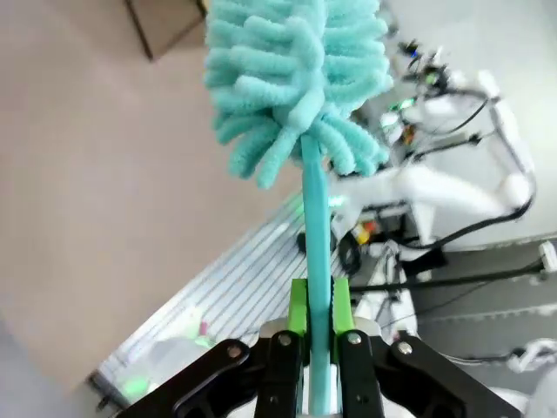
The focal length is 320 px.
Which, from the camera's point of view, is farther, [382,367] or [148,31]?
[148,31]

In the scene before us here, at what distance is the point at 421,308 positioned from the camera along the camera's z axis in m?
3.483

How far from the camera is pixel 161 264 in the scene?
0.459 metres

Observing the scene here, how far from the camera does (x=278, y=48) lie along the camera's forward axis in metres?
0.109

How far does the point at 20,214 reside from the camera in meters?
0.298

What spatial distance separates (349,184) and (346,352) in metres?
1.037

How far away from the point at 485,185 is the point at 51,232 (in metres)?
4.297

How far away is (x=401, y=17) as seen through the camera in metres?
2.953

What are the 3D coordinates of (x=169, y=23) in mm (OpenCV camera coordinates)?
(-223, -385, 531)

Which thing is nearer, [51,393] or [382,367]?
[382,367]

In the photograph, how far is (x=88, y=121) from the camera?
389 mm

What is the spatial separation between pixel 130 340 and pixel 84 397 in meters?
0.158

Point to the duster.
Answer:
(296, 78)

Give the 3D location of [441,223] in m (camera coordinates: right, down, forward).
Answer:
(2.062, 0.123, 3.658)

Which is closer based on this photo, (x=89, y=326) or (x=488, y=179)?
(x=89, y=326)

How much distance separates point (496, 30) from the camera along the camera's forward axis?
8.022ft

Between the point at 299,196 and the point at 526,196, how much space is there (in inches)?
29.41

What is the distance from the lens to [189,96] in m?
0.553
